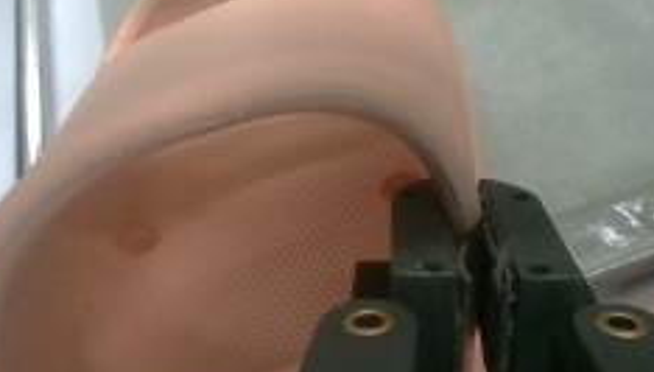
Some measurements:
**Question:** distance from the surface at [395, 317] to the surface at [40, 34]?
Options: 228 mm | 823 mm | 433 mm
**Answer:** 228 mm

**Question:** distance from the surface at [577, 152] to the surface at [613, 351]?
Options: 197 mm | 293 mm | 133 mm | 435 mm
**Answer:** 133 mm

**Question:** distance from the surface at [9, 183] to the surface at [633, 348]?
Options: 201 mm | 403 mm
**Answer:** 201 mm

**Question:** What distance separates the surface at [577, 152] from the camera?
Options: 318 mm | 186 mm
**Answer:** 186 mm

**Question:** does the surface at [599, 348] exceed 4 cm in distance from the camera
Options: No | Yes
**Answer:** Yes

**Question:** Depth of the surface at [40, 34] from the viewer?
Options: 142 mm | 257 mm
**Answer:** 257 mm

